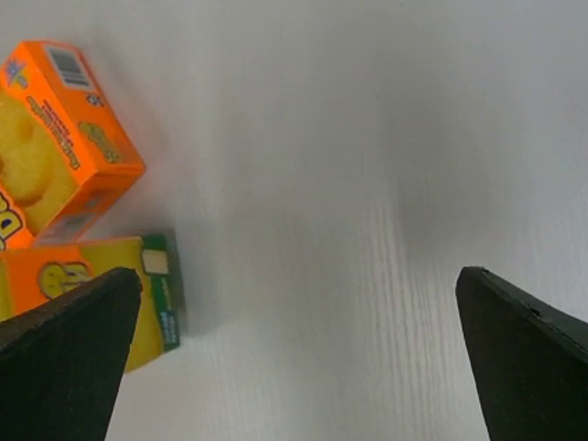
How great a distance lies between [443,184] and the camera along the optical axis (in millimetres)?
281

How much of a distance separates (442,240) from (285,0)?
6.37 inches

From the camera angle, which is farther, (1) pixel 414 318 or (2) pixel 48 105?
(2) pixel 48 105

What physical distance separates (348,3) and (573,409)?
0.844 ft

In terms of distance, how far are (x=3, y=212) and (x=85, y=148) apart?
81 mm

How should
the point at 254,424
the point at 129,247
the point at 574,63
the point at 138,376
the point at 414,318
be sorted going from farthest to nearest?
the point at 138,376 > the point at 254,424 > the point at 129,247 > the point at 414,318 > the point at 574,63

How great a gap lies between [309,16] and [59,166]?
0.575ft

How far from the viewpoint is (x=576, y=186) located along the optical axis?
25.6 cm

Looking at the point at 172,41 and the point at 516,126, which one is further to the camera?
the point at 172,41

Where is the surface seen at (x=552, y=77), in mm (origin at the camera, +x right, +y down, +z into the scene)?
(124, -69, 257)

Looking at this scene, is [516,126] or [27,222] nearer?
[516,126]

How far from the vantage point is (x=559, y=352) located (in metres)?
0.09

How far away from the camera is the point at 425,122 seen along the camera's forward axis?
0.28m

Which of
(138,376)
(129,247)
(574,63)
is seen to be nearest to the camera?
(574,63)

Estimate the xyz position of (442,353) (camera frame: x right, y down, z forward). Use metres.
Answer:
(0.078, 0.070, 0.287)

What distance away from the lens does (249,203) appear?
0.33 m

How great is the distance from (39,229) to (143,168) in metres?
0.07

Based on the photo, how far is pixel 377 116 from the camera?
0.960 ft

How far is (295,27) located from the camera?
0.31 metres

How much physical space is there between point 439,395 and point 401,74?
17.1 cm

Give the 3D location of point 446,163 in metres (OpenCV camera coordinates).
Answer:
(0.079, -0.029, 0.280)

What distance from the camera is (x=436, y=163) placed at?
282 millimetres

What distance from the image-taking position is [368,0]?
291mm
